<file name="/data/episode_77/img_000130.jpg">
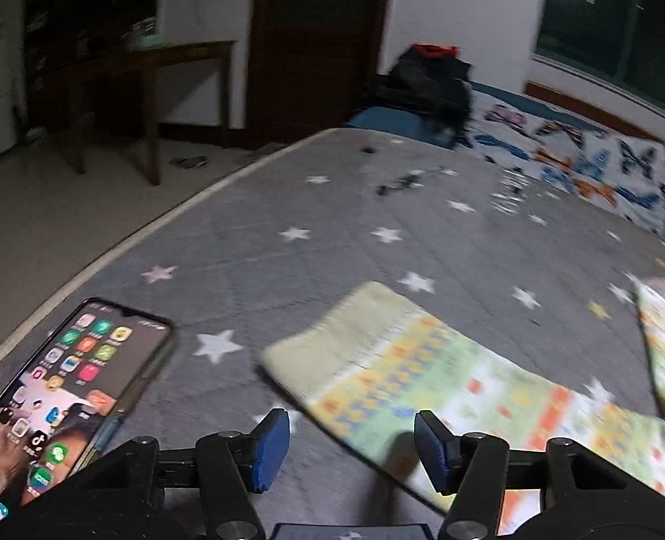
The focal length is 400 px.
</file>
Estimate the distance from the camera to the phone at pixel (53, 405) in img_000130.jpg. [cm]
Roughly 15.0 centimeters.

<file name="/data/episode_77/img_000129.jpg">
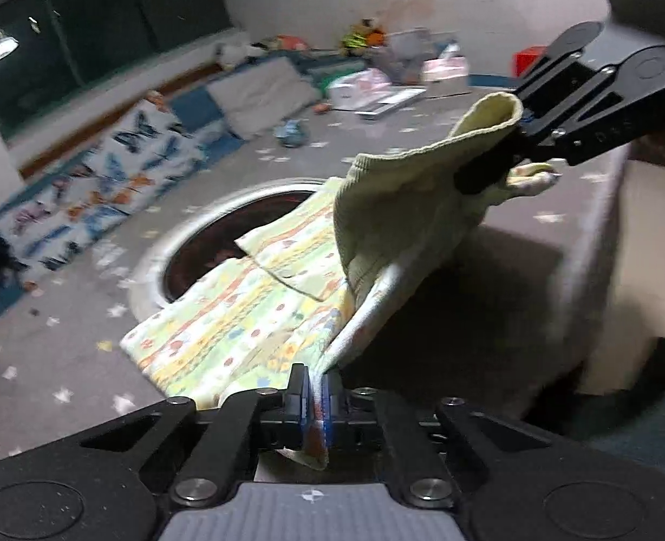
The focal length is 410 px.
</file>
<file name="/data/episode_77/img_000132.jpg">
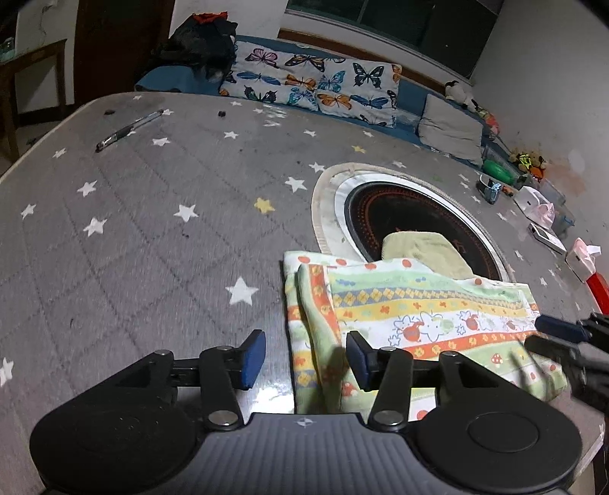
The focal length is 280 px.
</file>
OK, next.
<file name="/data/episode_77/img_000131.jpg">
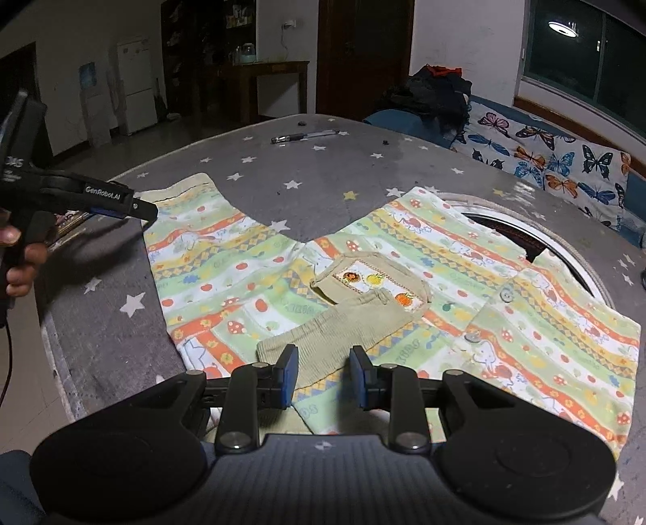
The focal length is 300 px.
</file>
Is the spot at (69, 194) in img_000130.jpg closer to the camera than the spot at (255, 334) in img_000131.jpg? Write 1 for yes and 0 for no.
0

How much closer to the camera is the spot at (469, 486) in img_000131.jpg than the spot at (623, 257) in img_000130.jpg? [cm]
34.1 centimeters.

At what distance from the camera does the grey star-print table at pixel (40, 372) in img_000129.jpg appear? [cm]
Roughly 37.2 centimeters.

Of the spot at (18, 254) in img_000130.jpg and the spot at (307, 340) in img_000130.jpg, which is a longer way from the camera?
The spot at (18, 254) in img_000130.jpg.

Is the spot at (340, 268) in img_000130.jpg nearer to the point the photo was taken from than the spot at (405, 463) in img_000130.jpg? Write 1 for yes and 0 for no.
0

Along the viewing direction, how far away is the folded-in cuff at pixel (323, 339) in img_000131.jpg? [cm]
Roughly 17.6 centimeters.

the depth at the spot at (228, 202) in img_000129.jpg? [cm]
Roughly 58.3 centimeters.

